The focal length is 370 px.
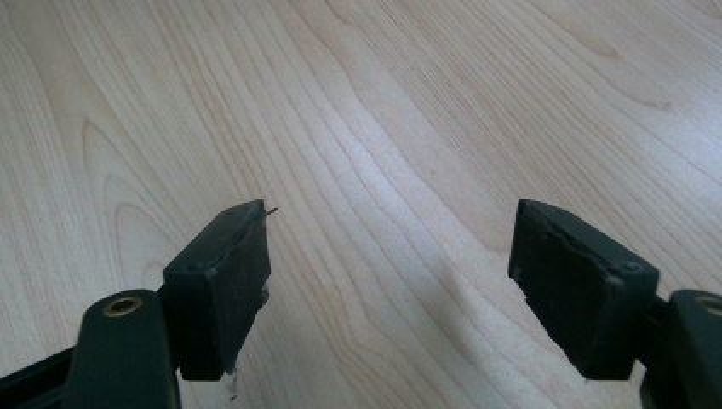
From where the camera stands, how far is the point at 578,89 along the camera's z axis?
0.558ft

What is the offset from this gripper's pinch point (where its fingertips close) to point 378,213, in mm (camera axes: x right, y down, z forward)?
(-1, -3, 40)

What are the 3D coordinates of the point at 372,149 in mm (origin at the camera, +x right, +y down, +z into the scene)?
(5, -24, 162)

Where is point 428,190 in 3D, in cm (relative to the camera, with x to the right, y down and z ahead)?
(2.8, -0.6, 15.6)

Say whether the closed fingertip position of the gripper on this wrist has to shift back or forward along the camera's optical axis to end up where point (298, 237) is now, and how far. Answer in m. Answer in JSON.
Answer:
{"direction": "forward", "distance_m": 0.038}

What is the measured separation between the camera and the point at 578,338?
0.246 feet

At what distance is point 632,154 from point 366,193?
0.117 metres

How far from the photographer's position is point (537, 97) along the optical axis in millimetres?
169

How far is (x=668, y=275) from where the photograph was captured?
14.4cm

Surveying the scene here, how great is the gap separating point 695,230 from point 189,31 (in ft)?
0.798

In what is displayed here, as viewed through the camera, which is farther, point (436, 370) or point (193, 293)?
point (436, 370)

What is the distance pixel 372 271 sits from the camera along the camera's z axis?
0.146 m

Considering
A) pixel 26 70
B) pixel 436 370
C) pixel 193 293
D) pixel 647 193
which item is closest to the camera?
pixel 193 293

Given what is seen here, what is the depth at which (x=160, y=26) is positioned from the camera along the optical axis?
183 mm

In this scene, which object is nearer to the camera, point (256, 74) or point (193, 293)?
point (193, 293)

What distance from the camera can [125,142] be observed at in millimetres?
164

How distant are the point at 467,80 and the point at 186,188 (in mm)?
134

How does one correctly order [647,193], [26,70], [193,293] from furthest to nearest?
[26,70], [647,193], [193,293]

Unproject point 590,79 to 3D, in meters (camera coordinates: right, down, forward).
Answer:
(0.107, -0.058, 0.172)

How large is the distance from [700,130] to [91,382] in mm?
227

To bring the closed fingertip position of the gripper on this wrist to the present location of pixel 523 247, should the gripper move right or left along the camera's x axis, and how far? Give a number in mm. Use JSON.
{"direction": "right", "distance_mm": 33}

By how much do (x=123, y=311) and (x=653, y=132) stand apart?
0.671 ft

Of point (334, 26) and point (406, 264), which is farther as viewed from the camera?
point (334, 26)

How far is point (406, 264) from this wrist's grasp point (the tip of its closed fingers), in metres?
0.039

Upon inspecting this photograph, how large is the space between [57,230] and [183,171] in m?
0.056

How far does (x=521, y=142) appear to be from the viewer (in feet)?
0.532

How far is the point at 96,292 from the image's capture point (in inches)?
5.67
